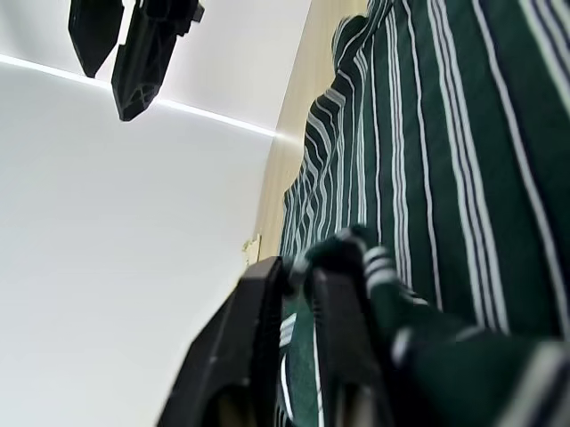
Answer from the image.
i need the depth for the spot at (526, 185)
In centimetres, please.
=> About 7.5 centimetres
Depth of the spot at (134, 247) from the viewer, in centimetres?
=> About 66.1 centimetres
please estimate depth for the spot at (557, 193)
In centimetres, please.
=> About 6.6 centimetres
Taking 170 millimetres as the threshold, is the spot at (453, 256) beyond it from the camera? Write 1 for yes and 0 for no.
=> 0
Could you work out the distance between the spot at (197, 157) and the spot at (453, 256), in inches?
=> About 32.5 inches
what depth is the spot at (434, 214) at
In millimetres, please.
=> About 100 millimetres
